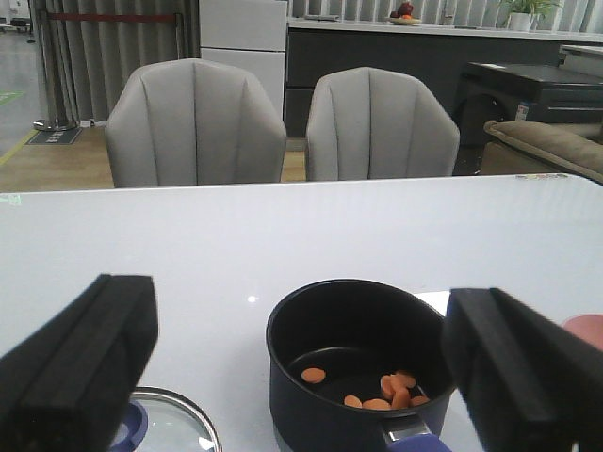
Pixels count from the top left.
### Which one is less deep in the scene, pixel (261, 209) or pixel (82, 423)?
pixel (82, 423)

### Does pixel (148, 436) fall at a range of less than 8 inches from the camera? (yes/no)
no

### Any idea how far pixel (148, 436) is from pixel (82, 423)? Report lengths in inches.
15.3

### how far is pixel (212, 144) from pixel (106, 133) in real life
Report lengths in inches.
11.4

### what is distance of pixel (106, 133) to the camera
Report lengths in inches.
46.8

